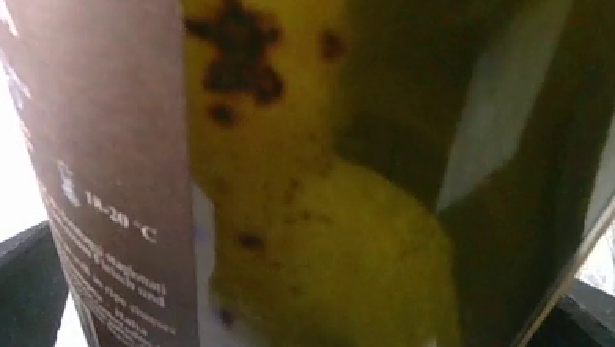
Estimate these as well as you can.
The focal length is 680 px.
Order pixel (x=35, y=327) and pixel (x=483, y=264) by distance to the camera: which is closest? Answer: pixel (x=483, y=264)
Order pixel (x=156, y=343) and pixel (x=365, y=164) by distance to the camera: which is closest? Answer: pixel (x=365, y=164)
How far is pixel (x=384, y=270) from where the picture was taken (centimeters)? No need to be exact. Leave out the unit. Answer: 6
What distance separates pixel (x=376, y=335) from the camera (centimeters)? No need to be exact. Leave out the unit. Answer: 7
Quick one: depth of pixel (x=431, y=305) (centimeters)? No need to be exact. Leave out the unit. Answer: 7
